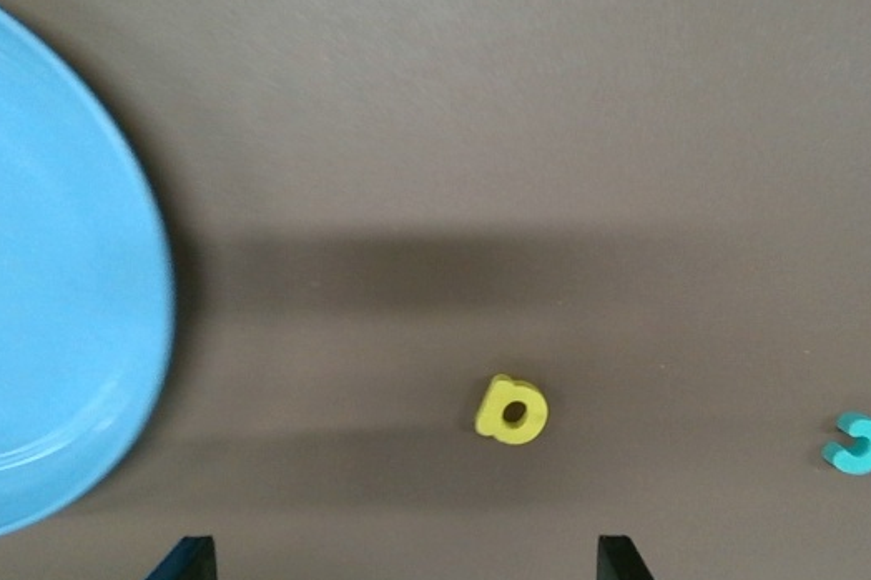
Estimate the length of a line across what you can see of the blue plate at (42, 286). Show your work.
Actual size ≈ 15.8 cm
Edges: (42, 44), (42, 517)
Size in pixels = 517 - 44 = 473 px
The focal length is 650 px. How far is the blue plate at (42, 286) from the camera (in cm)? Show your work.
Depth = focal length · actual size / size in pixels = 650 · 15.8 / 473 = 21.7 cm
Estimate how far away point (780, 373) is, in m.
0.26
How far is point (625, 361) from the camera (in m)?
0.26
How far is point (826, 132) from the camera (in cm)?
23.7
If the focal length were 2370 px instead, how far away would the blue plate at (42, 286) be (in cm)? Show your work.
Depth = focal length · actual size / size in pixels = 2370 · 15.8 / 473 = 79.2 cm
